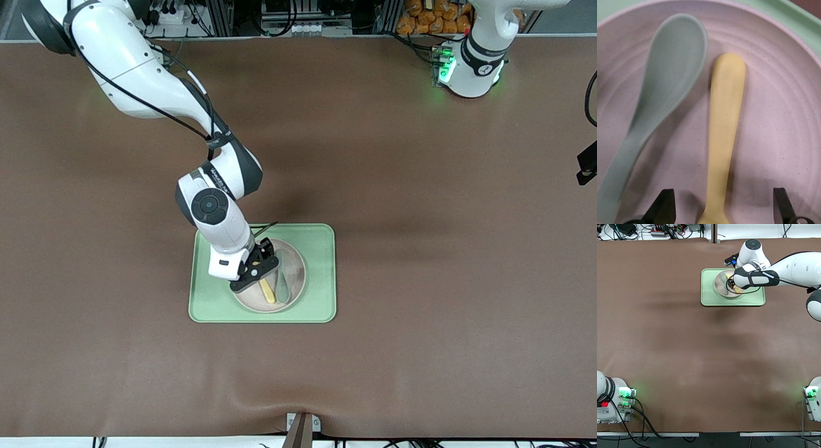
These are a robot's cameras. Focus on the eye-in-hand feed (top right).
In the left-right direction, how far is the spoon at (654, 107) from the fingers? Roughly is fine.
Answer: 4 centimeters left or so.
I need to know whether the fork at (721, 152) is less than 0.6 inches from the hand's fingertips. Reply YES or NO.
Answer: NO
